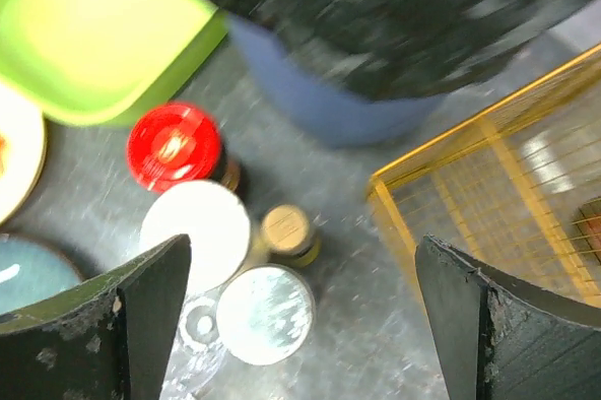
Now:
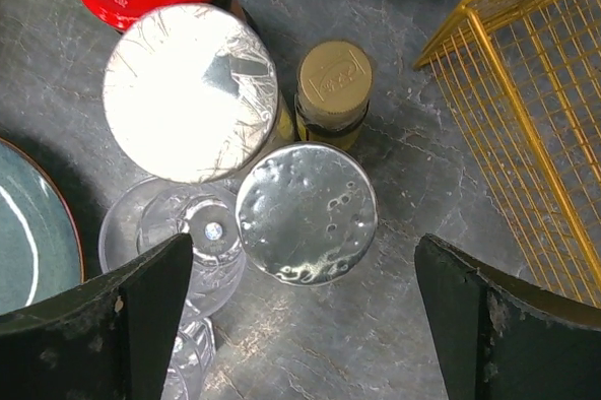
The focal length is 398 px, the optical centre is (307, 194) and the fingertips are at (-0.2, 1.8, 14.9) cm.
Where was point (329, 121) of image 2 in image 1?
[284, 251]
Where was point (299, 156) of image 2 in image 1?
[261, 275]
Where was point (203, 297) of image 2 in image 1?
[192, 377]
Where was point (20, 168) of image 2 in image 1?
[60, 268]
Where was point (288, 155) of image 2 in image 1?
[255, 274]
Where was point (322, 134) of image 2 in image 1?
[283, 257]
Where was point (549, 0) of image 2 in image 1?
[453, 159]
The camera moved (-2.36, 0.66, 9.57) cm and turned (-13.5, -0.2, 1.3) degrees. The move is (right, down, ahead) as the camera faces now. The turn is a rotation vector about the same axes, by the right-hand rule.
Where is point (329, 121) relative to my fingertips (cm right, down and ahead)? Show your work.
Same point in image 1: (284, 251)
Lens distortion: small
With the camera's turn undone = (284, 251) rotated by (13.5, 0.2, -1.3) degrees = (286, 157)
Shift in x = 286 − 329 = -43 px
Pixels from centre = 286 − 307 = -21 px
Depth = (focal length × move right − pixels from centre × move ahead) ÷ shift = (398 × (-2.36) − (-21) × 9.57) ÷ (-43) = (-939.28 − (-200.97)) ÷ (-43) = -738.31 ÷ (-43) = 17.2 cm
Right of the camera = (x − centre x) × depth ÷ focal length = (329 − 307) × 17.2 ÷ 398 = 1.0 cm
Down from the camera = (y − centre y) × depth ÷ focal length = (121 − 194) × 17.2 ÷ 398 = -3.2 cm
Offset = (right, down, depth) − fingertips = (1.0, -3.2, 17.2) − (-0.2, 1.8, 14.9) = (1.2, -5.0, 2.3) cm
Between the fingers? no
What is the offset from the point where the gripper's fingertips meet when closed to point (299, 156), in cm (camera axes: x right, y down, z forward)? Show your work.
Same point in image 1: (261, 275)
Lens distortion: small
With the camera's turn undone = (261, 275) rotated by (13.5, 0.2, -1.3) degrees = (264, 181)
Shift in x = 264 − 299 = -35 px
Pixels from centre = 264 − 307 = -43 px
Depth = (focal length × move right − pixels from centre × move ahead) ÷ shift = (398 × (-2.36) − (-43) × 9.57) ÷ (-35) = (-939.28 − (-411.51)) ÷ (-35) = -527.77 ÷ (-35) = 15.1 cm
Right of the camera = (x − centre x) × depth ÷ focal length = (299 − 307) × 15.1 ÷ 398 = -0.3 cm
Down from the camera = (y − centre y) × depth ÷ focal length = (156 − 194) × 15.1 ÷ 398 = -1.4 cm
Offset = (right, down, depth) − fingertips = (-0.3, -1.4, 15.1) − (-0.2, 1.8, 14.9) = (-0.1, -3.2, 0.2) cm
Between the fingers? no
